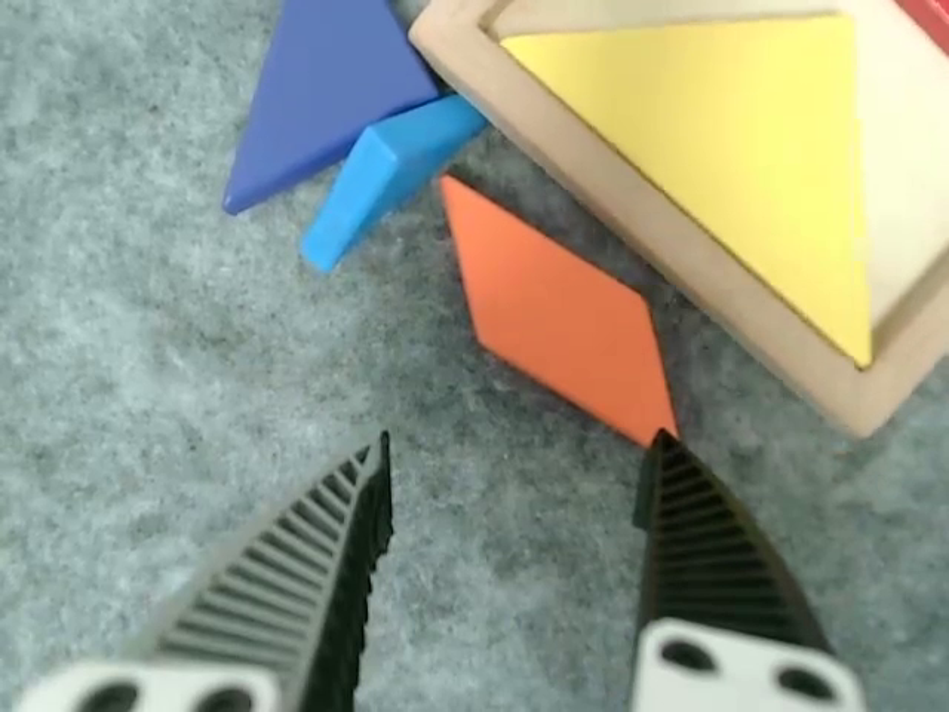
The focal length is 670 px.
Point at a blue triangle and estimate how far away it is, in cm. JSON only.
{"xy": [341, 70], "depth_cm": 13.4}
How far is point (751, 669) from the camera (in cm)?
7.0
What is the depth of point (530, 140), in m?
0.130
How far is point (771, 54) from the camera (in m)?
0.130
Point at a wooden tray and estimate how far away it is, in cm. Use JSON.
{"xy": [905, 70], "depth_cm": 13.3}
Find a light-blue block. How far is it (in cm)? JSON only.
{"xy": [404, 149], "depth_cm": 11.9}
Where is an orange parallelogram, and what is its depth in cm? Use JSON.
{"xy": [549, 312], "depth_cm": 13.5}
